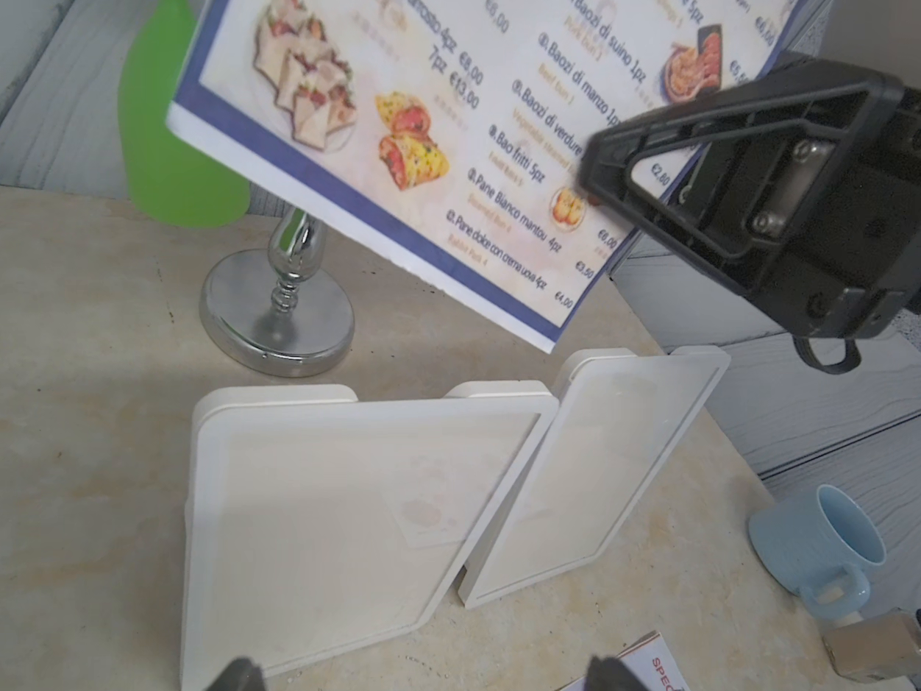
Distance from the claw tips to the DIM SUM INN menu seen at [411, 65] is estimated at 5.0 inches.
